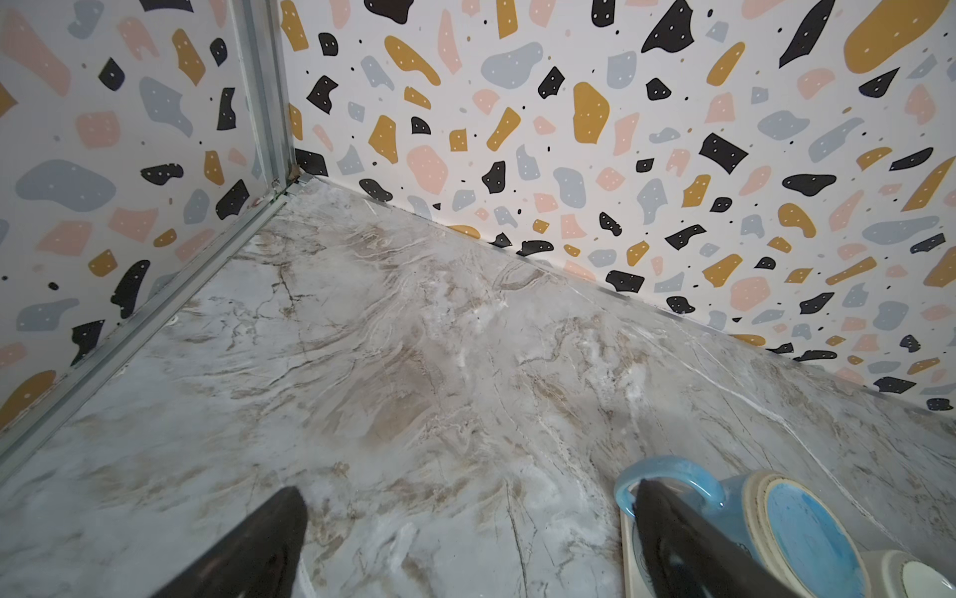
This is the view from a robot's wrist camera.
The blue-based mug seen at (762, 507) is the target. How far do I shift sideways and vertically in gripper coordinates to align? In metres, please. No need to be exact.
Aligning the claw with the blue-based mug seen at (762, 507) in gripper coordinates takes 0.18 m to the right and 0.11 m down.
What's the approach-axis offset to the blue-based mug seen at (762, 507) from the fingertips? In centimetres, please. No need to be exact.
The blue-based mug seen at (762, 507) is 7 cm ahead.
